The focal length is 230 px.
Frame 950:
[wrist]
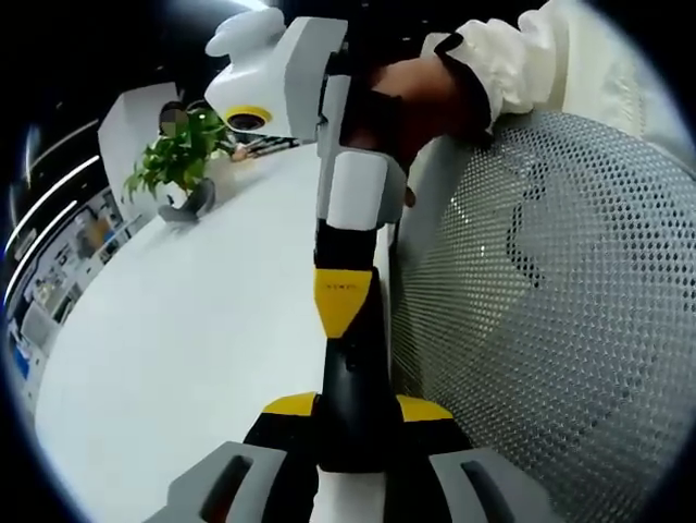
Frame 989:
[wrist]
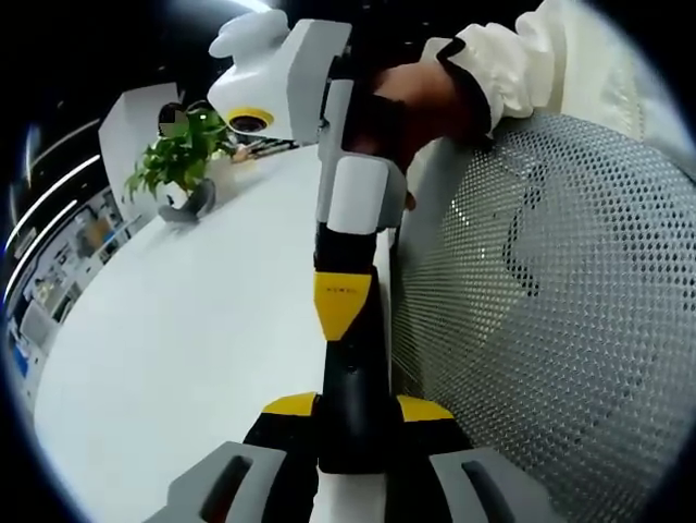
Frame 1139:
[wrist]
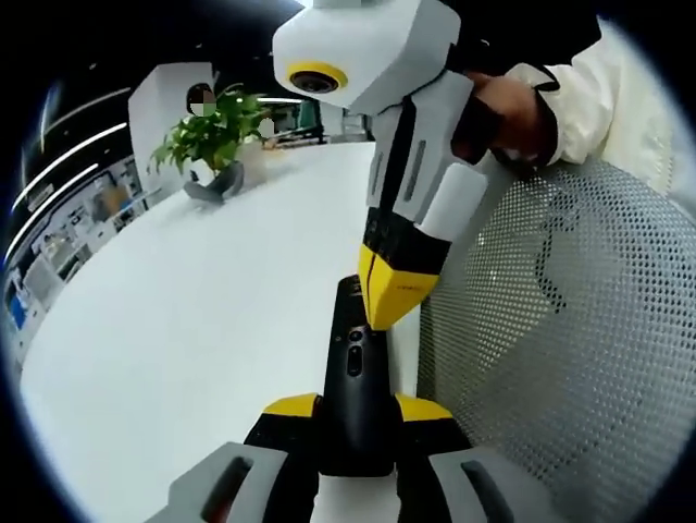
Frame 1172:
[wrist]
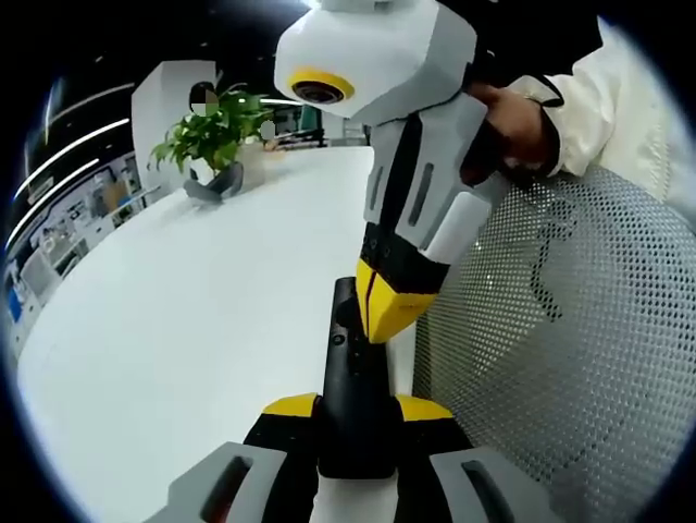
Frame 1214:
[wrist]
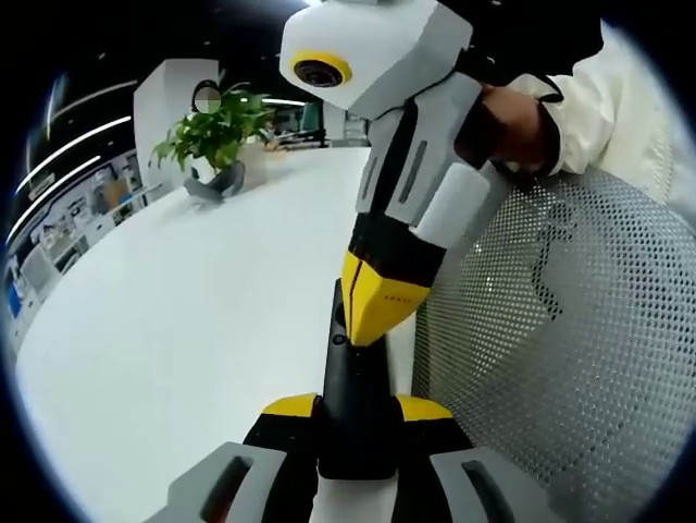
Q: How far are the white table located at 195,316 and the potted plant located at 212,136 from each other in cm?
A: 53.4 centimetres
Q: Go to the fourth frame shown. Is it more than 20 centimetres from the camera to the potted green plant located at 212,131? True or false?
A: True
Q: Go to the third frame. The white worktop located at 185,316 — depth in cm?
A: 18.1 centimetres
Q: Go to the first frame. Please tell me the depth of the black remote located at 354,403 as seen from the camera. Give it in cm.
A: 9.5 centimetres
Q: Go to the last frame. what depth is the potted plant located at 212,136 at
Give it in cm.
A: 42.4 centimetres
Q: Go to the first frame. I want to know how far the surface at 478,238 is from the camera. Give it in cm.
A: 13.5 centimetres
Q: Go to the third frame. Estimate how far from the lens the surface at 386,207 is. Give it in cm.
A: 11.9 centimetres
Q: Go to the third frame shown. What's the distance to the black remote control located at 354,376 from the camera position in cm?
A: 11.1 centimetres
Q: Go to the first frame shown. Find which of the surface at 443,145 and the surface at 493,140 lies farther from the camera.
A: The surface at 443,145
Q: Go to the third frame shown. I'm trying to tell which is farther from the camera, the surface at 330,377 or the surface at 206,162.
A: The surface at 206,162
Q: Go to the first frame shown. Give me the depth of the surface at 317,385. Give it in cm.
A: 13.2 centimetres
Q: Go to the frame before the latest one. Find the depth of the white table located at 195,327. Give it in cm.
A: 16.7 centimetres
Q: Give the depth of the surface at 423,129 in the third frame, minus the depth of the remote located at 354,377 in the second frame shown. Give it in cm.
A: -2.5 centimetres
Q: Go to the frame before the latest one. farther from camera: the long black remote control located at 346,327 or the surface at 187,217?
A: The surface at 187,217
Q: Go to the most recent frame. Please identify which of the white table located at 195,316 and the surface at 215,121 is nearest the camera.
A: The white table located at 195,316
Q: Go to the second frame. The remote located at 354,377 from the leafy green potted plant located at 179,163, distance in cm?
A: 65.9 centimetres
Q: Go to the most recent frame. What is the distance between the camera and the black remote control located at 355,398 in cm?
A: 9.9 centimetres
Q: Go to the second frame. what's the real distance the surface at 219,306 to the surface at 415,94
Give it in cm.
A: 23.5 centimetres
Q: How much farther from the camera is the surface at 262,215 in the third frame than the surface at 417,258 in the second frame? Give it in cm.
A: 16.6 centimetres
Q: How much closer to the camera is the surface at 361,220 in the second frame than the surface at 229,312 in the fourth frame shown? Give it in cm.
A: 10.0 centimetres
